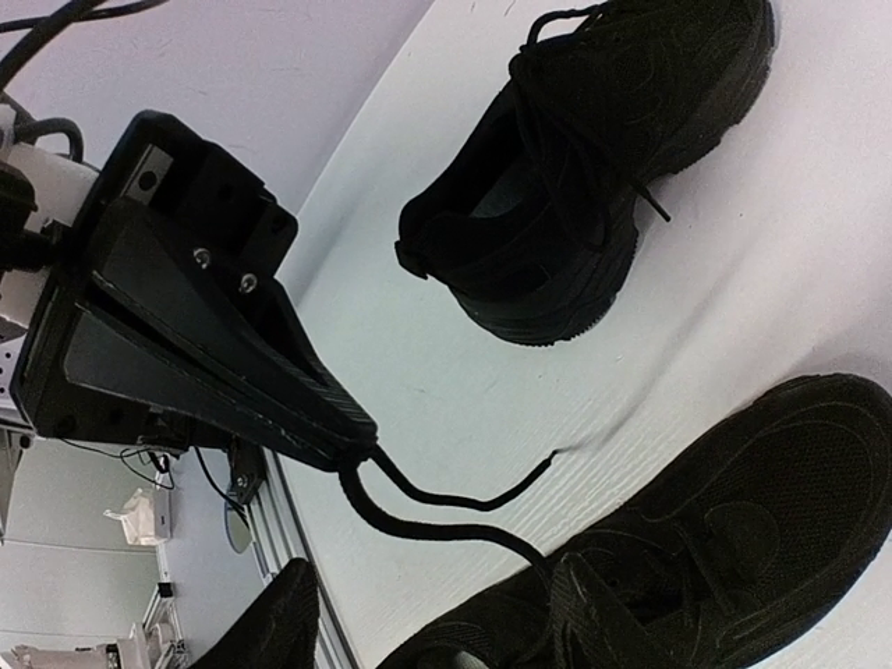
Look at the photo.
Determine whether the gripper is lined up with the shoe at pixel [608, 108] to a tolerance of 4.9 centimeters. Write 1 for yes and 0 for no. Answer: 0
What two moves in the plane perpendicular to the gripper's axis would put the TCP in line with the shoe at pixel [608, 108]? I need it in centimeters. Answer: right by 7.5 centimeters, up by 9.4 centimeters
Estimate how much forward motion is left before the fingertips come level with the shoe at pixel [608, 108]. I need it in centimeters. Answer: 15.4 centimeters
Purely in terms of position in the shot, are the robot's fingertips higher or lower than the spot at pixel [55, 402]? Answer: lower
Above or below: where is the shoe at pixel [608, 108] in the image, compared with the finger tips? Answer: above
